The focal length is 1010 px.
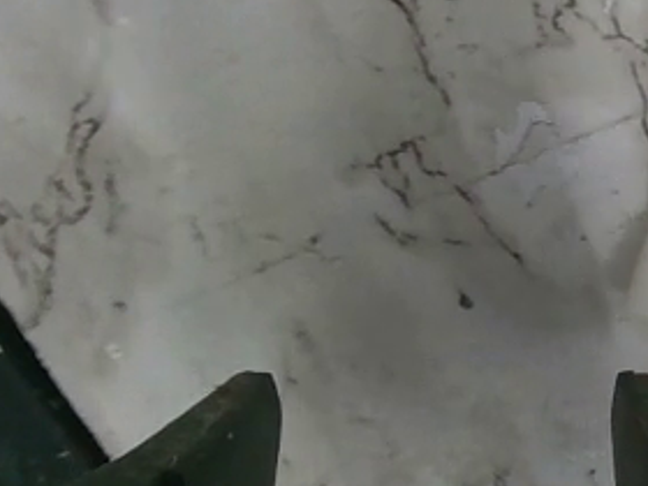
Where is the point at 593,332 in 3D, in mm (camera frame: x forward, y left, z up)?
(159, -44, -15)

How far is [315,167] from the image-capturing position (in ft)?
0.51

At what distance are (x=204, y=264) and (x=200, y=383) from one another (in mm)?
22

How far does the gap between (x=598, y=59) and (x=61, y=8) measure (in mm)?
77

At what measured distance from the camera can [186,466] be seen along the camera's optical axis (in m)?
0.11

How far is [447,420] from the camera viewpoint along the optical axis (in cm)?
17.0

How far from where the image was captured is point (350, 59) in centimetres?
14.7

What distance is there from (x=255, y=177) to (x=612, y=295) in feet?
0.19

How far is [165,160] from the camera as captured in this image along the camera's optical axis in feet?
0.52

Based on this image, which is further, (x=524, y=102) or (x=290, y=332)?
(x=290, y=332)

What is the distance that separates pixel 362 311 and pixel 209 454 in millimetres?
55

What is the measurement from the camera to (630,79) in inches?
5.59

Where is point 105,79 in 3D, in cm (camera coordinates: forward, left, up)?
(15.4, 3.1, 2.4)

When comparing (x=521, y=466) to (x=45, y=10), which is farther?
(x=521, y=466)

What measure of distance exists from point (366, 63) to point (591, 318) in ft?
0.18

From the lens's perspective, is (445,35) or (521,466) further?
(521,466)

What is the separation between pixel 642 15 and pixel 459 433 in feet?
0.25

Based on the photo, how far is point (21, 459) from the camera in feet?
0.60

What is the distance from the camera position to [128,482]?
0.339ft

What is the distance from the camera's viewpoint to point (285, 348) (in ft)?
0.55

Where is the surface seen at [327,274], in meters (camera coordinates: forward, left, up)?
(0.162, -0.001, -0.005)
